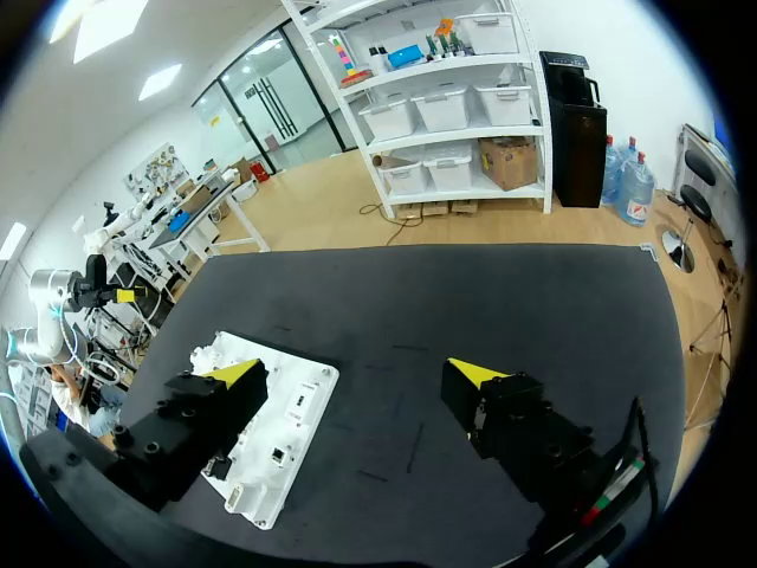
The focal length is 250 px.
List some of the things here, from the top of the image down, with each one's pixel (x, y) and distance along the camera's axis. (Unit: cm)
white storage bin: [503, 104]; 86.3 cm
white storage bin: [442, 107]; 101.6 cm
white storage bin: [393, 117]; 119.5 cm
white metal shelf: [479, 127]; 103.2 cm
brown cardboard box: [511, 162]; 111.4 cm
white storage bin: [448, 165]; 130.9 cm
brown cardboard box: [244, 167]; 329.0 cm
white storage bin: [411, 179]; 148.6 cm
white metal shelf: [483, 187]; 134.6 cm
brown cardboard box: [199, 198]; 152.8 cm
brown cardboard box: [459, 206]; 147.0 cm
brown cardboard box: [439, 207]; 154.9 cm
brown cardboard box: [409, 211]; 167.3 cm
white plastic panel: [267, 456]; 24.1 cm

